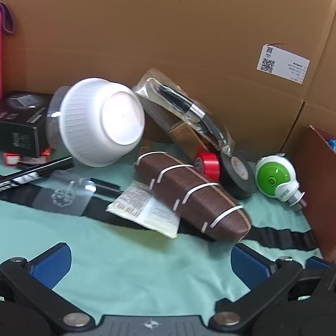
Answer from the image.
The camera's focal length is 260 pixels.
Give me the longest visible dimension of the folded paper at (148,211).
=> About 2.7 inches, I think.
which one is more distant the black tape roll at (239,170) or the black carton at (14,126)
=> The black tape roll, by depth.
